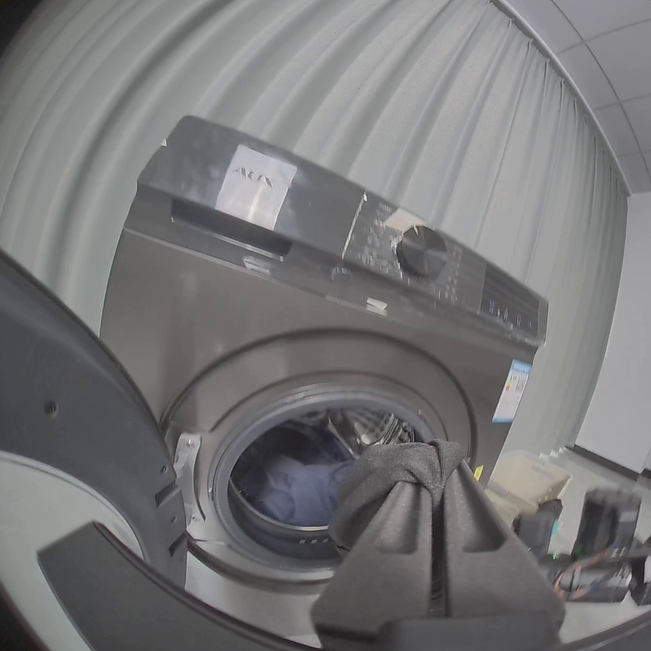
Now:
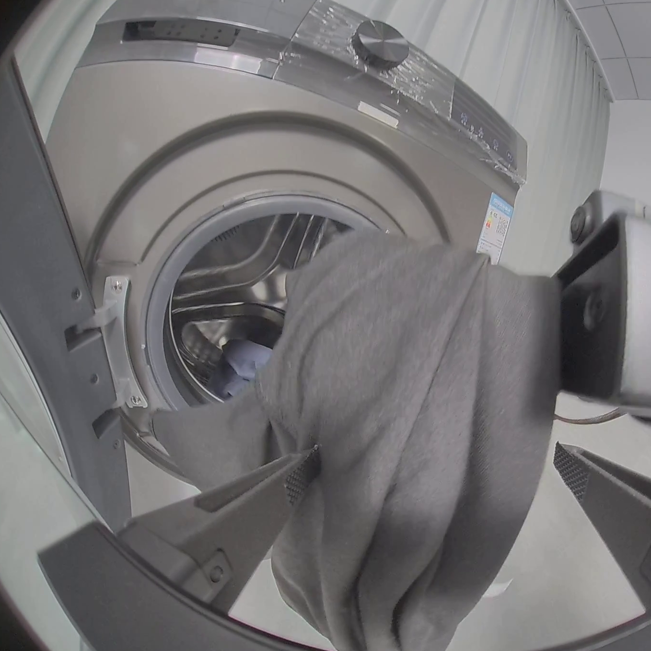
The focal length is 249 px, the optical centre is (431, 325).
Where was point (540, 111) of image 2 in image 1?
[562, 220]
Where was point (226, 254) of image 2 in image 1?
hidden
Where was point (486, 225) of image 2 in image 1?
[505, 388]
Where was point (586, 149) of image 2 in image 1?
[606, 248]
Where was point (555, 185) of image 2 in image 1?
[577, 289]
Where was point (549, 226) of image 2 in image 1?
[571, 328]
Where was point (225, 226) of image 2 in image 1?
[288, 417]
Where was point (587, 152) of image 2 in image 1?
[607, 250]
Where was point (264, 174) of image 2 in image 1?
[321, 374]
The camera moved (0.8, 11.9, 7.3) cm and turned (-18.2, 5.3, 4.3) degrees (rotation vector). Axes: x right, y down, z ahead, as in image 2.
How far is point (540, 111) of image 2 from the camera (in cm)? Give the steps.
In image 1: (562, 220)
Lens distortion: too large to triangulate
Depth by eye ≈ 111.3 cm
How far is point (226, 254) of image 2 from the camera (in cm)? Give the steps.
In image 1: hidden, so can't triangulate
Depth by eye ≈ 38.0 cm
